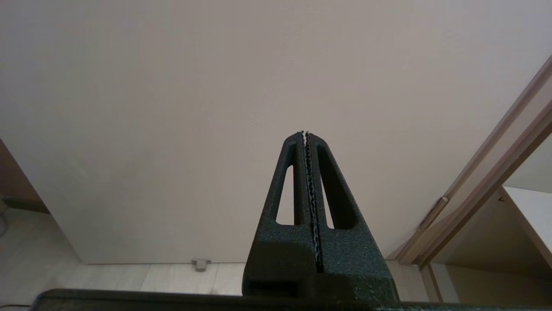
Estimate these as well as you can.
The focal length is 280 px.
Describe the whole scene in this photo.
A black gripper with closed, slotted fingers points toward a large, plain, pale panel that fills most of the view. A light floor shows along the bottom, with a small grey fitting at the panel's lower edge. On the right are a brownish frame and part of a white surface.
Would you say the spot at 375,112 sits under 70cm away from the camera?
yes
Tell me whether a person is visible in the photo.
No, nobody is visible.
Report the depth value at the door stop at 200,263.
Approximately 81.4cm.
